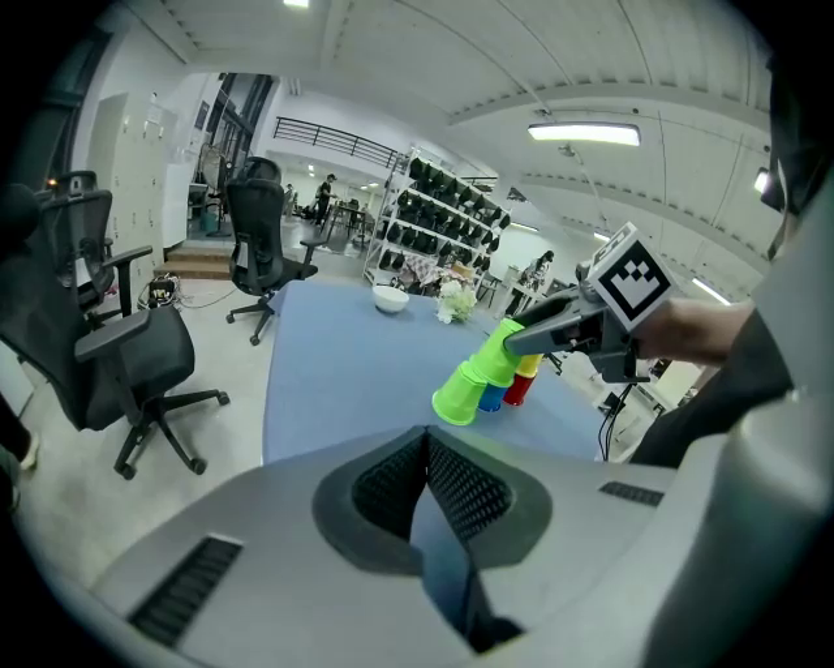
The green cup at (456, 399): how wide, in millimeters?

59 millimeters or so.

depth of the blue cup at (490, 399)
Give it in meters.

Estimated at 0.310 meters.

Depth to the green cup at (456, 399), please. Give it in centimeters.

Around 26.7 centimeters.

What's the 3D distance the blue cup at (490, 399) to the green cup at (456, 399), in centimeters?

Around 8.1 centimeters.

